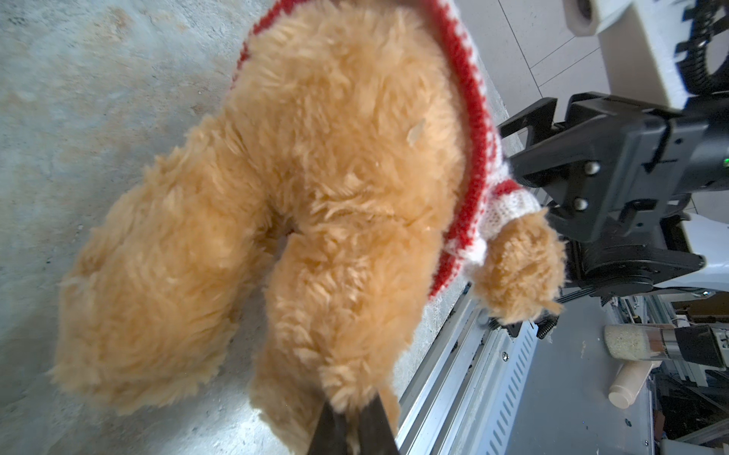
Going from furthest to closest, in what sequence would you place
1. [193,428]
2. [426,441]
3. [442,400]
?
[442,400], [426,441], [193,428]

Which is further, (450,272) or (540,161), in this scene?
(540,161)

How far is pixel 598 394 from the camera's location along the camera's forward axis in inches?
17.32

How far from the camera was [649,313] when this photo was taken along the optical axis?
0.797 meters

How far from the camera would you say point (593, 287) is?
11.19 inches

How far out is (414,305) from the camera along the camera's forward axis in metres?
0.084

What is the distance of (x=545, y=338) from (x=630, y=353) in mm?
281

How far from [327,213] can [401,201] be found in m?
0.022

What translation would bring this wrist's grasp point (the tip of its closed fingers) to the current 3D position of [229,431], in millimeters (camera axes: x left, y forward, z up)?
(69, 51, -50)

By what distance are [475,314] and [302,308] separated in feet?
0.930

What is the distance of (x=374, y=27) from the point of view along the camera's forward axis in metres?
0.073

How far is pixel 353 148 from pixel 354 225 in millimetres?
21

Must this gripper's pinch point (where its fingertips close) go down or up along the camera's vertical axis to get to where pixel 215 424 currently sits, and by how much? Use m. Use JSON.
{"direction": "down", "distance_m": 0.045}

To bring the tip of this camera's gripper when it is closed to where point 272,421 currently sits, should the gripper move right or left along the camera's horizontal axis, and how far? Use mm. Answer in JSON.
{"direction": "left", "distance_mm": 25}

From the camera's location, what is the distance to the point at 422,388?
0.767ft

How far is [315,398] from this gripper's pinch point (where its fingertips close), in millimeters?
22

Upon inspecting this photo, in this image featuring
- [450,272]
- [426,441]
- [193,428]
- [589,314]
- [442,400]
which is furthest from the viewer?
[589,314]

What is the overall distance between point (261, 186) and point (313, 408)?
0.224 feet

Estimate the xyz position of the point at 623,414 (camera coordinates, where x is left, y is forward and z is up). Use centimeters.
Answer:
(-52.3, 48.7, -30.8)

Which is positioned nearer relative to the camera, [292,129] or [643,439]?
[292,129]

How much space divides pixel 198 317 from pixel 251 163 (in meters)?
0.053

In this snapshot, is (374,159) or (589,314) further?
(589,314)

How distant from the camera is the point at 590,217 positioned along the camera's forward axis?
154mm

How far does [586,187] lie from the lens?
15.0 cm

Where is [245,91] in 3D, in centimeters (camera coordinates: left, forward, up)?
(3.4, 8.2, 4.6)

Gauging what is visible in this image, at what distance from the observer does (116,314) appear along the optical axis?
0.079 meters

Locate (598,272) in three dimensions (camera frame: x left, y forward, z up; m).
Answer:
(-0.269, 0.277, -0.031)
